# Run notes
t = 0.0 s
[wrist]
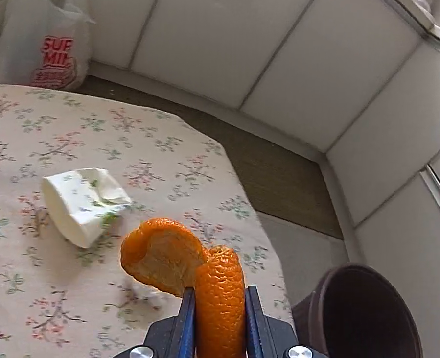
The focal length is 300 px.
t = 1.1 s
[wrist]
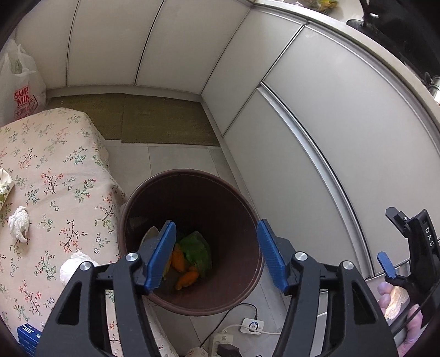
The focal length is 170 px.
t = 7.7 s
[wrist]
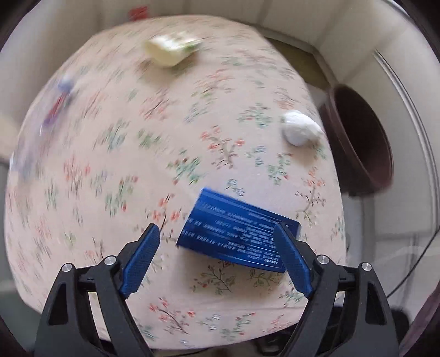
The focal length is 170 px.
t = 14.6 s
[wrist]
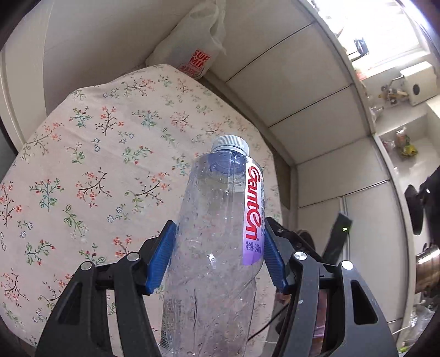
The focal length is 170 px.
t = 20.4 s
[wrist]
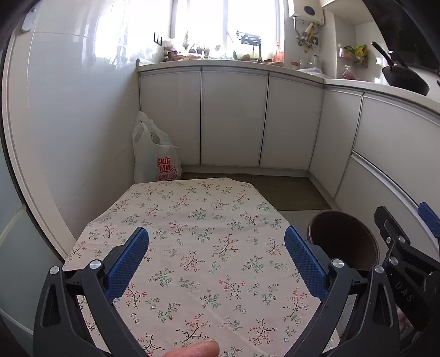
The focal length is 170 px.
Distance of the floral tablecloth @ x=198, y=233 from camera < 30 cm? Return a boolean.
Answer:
false
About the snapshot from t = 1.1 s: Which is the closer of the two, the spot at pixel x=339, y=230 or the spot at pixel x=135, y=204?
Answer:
spot at pixel x=135, y=204
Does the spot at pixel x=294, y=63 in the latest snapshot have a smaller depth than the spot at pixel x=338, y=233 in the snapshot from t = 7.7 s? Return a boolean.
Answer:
false
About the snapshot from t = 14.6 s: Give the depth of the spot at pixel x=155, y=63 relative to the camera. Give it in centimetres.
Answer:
58.5
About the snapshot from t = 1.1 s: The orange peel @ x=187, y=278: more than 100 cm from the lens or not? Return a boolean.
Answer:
false
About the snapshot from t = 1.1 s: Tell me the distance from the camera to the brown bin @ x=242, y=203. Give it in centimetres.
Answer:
34.2
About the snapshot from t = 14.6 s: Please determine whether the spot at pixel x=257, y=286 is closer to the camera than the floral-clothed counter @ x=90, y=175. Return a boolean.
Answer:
false
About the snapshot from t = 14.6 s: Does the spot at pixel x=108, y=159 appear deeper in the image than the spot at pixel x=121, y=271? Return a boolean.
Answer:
true
